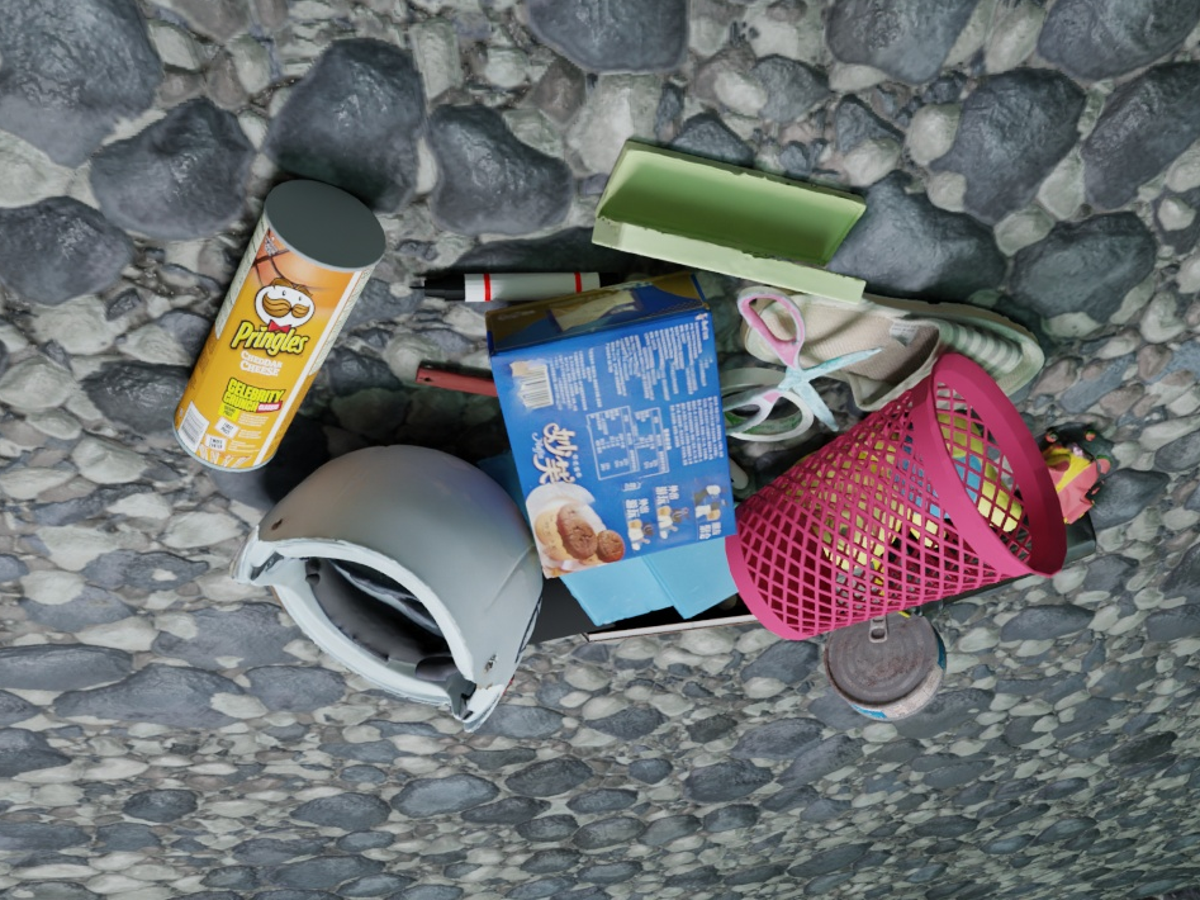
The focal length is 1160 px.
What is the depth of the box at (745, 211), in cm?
80.7
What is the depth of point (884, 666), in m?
1.276
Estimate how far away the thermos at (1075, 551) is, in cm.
119.1
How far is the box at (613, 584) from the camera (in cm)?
99.1
